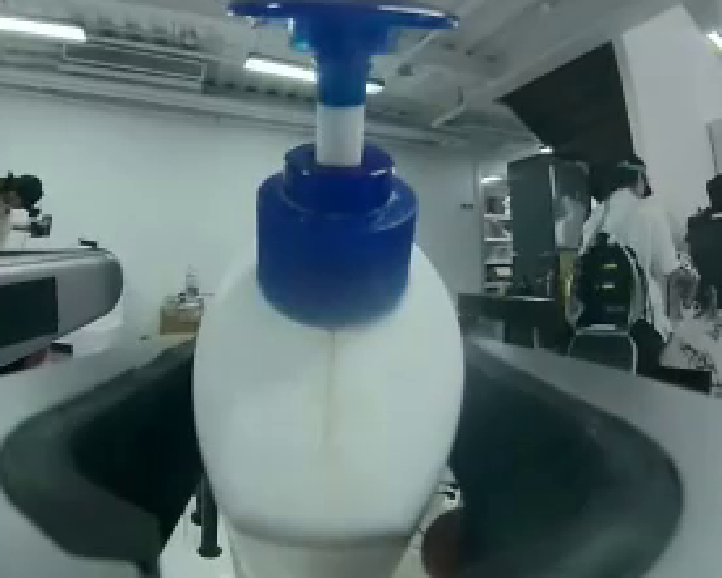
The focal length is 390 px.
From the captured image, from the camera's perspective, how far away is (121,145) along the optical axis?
3286mm

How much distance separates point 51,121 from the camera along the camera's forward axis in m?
2.953

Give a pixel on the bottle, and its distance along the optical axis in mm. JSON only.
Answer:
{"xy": [328, 411], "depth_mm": 68}

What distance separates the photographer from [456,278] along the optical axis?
16.514 ft

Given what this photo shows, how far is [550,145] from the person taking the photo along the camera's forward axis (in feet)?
11.744

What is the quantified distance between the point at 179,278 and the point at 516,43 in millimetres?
3787

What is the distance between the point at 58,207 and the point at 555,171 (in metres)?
4.528

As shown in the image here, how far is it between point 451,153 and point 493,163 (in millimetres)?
755

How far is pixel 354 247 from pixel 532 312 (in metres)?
2.717

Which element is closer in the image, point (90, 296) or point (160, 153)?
point (90, 296)

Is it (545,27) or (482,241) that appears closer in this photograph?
(545,27)

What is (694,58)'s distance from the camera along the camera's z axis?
2634 mm

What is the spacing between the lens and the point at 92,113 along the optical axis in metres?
3.111

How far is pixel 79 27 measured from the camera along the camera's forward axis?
76.40 inches

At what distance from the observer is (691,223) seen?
6.860ft

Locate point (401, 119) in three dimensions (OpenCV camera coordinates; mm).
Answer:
(484, -1888, 4157)

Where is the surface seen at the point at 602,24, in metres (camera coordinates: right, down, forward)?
(1.716, -1.643, 2.026)

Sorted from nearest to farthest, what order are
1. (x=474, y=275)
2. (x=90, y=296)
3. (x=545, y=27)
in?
(x=90, y=296), (x=545, y=27), (x=474, y=275)
